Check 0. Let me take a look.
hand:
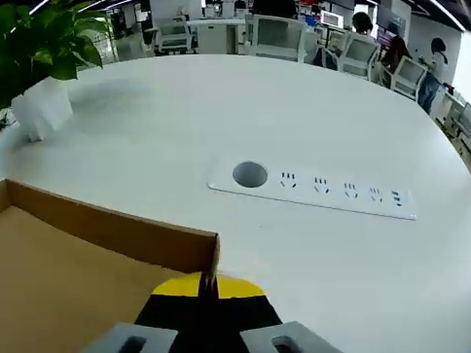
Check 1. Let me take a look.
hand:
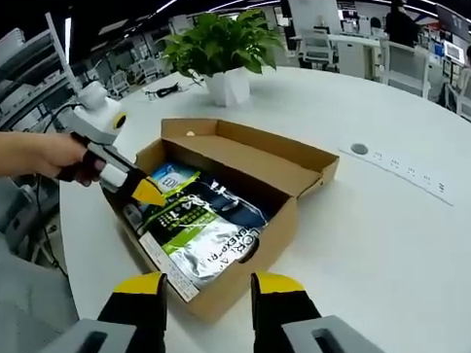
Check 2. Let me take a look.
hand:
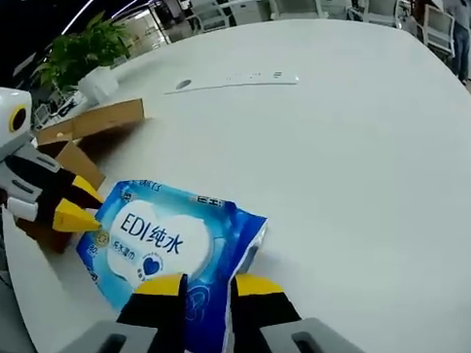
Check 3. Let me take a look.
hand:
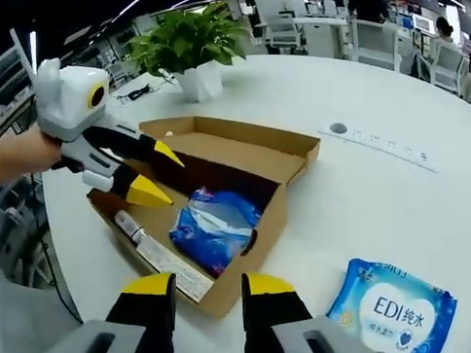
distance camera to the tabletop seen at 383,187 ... 277 mm
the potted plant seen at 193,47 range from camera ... 503 mm
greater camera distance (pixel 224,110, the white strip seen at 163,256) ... pixel 224,110
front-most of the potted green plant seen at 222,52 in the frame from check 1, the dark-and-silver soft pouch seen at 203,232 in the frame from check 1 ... the dark-and-silver soft pouch
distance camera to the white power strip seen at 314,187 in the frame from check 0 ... 227 mm
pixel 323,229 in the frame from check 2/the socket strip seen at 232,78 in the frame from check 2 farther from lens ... the socket strip seen at 232,78 in the frame from check 2
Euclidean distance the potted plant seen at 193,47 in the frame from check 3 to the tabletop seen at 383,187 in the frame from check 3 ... 577 mm
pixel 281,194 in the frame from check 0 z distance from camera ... 220 mm
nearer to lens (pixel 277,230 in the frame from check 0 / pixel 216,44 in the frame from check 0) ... pixel 277,230 in the frame from check 0
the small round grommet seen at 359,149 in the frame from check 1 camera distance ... 379 mm
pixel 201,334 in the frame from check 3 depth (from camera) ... 193 mm
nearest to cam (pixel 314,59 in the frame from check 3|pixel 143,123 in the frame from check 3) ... pixel 143,123 in the frame from check 3
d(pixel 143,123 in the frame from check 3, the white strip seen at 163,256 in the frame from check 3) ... 271 mm
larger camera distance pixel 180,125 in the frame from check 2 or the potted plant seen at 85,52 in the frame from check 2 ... the potted plant seen at 85,52 in the frame from check 2
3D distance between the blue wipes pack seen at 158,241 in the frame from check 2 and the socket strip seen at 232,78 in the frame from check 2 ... 332 mm
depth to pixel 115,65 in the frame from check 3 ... 4318 mm
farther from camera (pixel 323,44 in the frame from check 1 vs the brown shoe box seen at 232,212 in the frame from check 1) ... pixel 323,44 in the frame from check 1
